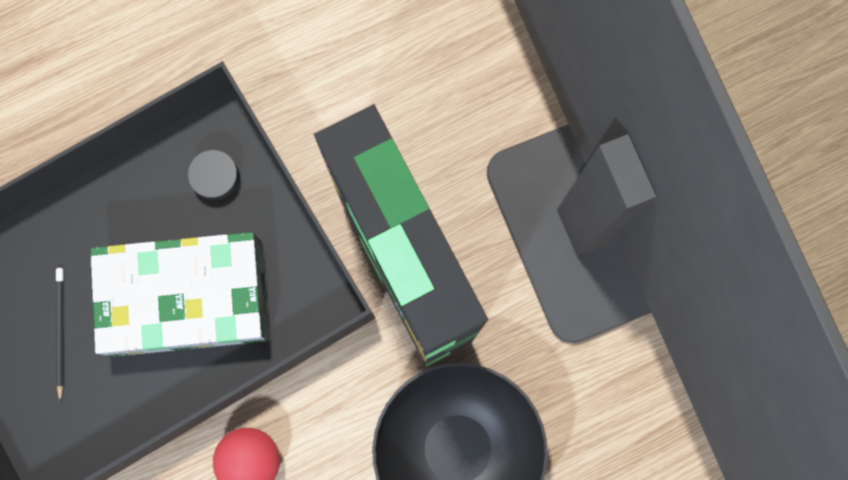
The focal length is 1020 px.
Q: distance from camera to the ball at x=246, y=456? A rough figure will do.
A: 0.99 m.
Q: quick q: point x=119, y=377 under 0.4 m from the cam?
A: No.
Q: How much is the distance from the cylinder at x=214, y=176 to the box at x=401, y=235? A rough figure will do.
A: 0.34 m.
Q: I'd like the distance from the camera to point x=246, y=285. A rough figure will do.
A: 1.02 m.
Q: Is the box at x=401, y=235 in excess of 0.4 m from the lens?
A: Yes.
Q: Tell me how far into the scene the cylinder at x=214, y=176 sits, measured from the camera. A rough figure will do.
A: 1.07 m.
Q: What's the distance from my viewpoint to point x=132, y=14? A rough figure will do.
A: 1.13 m.
